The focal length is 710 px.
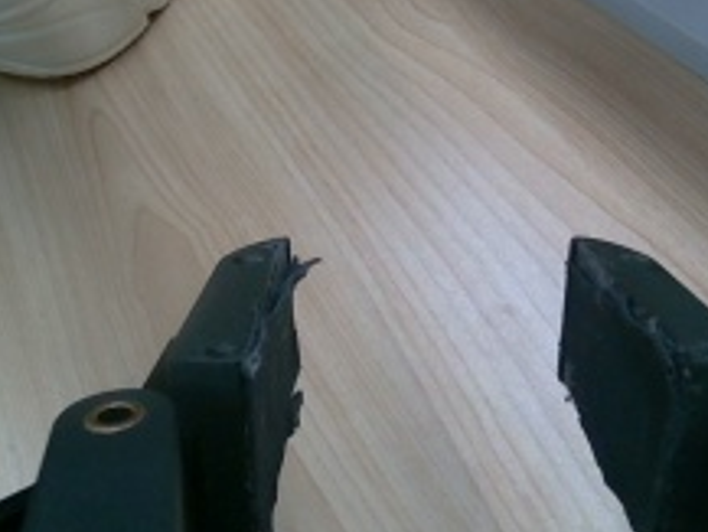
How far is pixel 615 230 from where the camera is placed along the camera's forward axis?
0.205 metres

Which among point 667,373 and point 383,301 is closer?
point 667,373

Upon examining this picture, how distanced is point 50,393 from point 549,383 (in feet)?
0.487

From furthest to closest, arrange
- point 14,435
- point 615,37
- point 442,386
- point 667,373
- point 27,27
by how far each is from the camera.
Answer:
point 27,27, point 615,37, point 14,435, point 442,386, point 667,373

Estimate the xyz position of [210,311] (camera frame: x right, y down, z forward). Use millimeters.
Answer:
(-14, 4, 69)

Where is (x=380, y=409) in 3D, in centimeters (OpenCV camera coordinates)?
(0.7, 3.9, 19.3)

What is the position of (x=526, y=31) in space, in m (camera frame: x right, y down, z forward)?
(0.063, -0.085, 0.253)

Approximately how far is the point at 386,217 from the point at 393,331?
0.131 feet

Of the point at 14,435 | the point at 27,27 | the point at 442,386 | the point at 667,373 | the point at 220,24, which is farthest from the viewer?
the point at 220,24

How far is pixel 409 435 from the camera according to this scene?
18.8cm

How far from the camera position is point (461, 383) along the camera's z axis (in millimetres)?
192

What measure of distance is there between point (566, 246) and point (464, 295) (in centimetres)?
3.3

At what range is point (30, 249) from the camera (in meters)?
0.252

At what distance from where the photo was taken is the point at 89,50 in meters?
0.287

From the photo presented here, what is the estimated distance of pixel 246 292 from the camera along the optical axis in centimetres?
7.2

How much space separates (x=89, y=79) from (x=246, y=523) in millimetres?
268

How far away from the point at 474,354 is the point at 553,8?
0.455 ft

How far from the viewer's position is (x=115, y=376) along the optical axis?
0.713 feet

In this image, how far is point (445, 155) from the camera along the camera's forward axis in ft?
0.761

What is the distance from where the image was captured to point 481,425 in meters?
0.184

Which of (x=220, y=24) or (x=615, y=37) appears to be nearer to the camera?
(x=615, y=37)

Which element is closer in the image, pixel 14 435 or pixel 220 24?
pixel 14 435

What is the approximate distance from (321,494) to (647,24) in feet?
0.604
